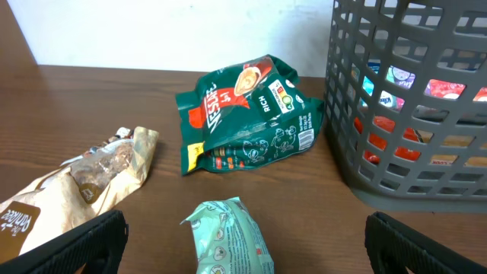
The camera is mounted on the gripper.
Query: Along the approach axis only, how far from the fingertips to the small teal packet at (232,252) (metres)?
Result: Roughly 0.069 metres.
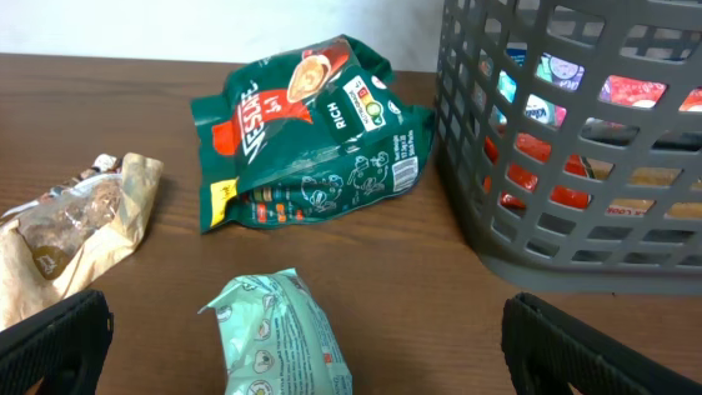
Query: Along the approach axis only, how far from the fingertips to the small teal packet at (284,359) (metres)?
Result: Roughly 0.069 metres.
